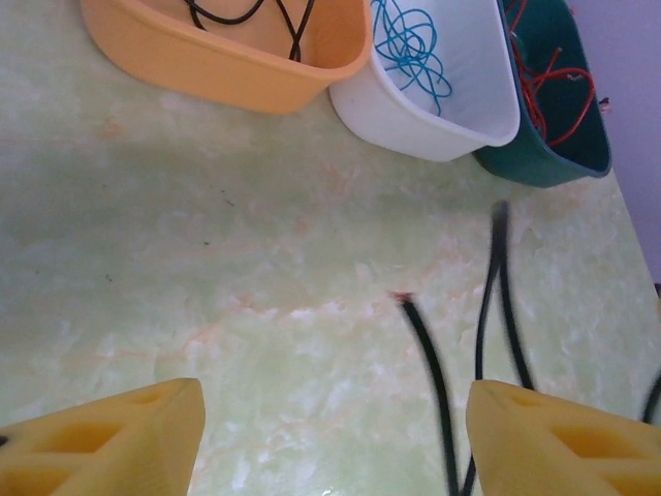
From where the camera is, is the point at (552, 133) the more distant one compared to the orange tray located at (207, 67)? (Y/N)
Y
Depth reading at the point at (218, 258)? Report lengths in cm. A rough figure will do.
about 23 centimetres
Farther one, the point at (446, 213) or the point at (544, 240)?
the point at (544, 240)
